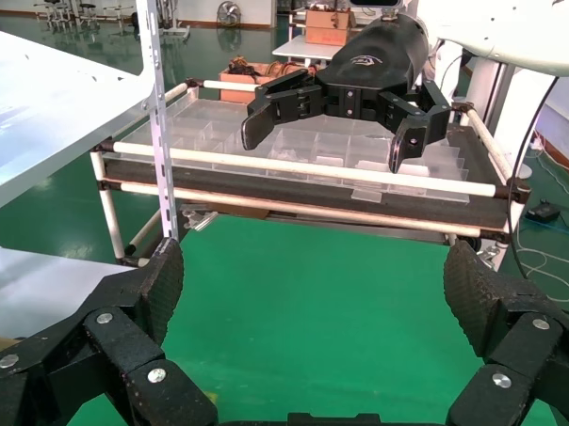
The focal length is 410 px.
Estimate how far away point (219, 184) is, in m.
1.100
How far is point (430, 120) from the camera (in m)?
0.270
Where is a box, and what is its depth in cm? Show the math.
Location: (330, 25)
Endpoints: (306, 27), (349, 29)
Size in the image = √((349 − 306)² + (29 − 27)²) = 43 px
Physical size ≈ 44.6 cm
Depth = focal length × physical size / size in the image = 410 × 44.6 / 43 = 425.3 cm
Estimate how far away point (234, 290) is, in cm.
68.6
